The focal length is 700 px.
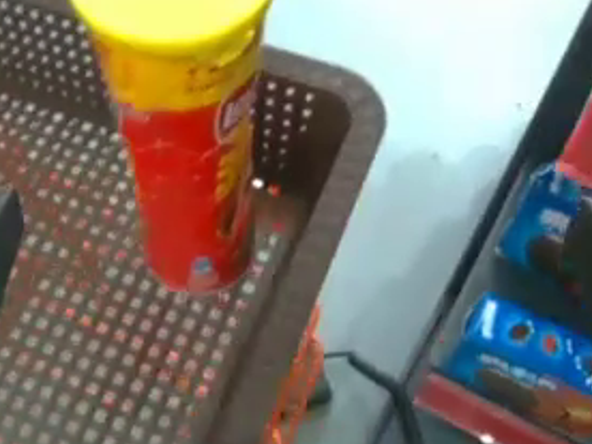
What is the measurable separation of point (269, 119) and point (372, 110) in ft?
0.19

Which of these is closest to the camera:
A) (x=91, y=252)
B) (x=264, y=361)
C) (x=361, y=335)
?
(x=264, y=361)

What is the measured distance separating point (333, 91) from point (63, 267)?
0.571 ft

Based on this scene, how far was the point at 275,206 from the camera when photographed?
409 millimetres

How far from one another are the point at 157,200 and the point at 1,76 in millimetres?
208

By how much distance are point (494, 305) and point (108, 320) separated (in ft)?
1.07

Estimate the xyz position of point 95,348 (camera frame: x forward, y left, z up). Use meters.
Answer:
(0.359, 0.106, -0.067)

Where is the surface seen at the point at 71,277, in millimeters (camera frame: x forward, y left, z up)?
(375, 124, -31)

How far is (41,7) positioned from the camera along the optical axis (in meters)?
0.38

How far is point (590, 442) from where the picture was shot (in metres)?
0.59

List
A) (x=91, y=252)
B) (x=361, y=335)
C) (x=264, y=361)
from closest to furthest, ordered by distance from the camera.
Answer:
(x=264, y=361)
(x=91, y=252)
(x=361, y=335)

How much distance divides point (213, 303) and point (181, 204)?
10.6 cm

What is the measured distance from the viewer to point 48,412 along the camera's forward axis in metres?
0.34

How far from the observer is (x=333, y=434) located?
3.335ft

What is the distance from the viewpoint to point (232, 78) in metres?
0.23

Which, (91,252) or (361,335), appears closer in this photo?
(91,252)

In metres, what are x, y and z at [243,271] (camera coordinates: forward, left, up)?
(0.372, 0.029, -0.027)

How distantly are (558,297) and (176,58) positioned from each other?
0.55m

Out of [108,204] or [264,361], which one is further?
[108,204]

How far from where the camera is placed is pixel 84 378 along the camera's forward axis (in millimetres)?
349

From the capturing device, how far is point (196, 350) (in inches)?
14.28

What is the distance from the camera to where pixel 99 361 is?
0.35m

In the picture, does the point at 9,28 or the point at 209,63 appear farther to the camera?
the point at 9,28
